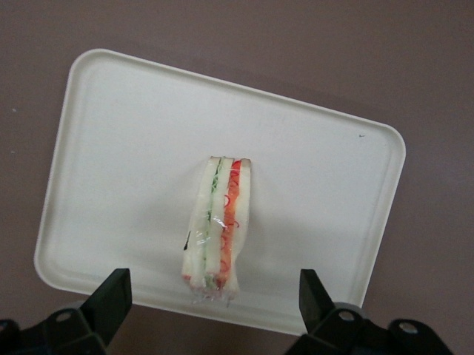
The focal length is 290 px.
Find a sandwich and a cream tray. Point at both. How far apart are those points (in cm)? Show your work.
Sandwich: at (218, 225), depth ≈ 25.5 cm
Cream tray: at (118, 149), depth ≈ 31.5 cm
Difference across the image ≈ 13.7 cm
Depth difference = 31.5 - 25.5 = 6.0 cm
Straight-line distance = √(difference across the image² + depth difference²) = √(13.7² + 6.0²) = 15.0 cm
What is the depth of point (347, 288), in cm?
34.7
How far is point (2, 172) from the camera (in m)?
0.312
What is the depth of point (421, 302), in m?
0.356
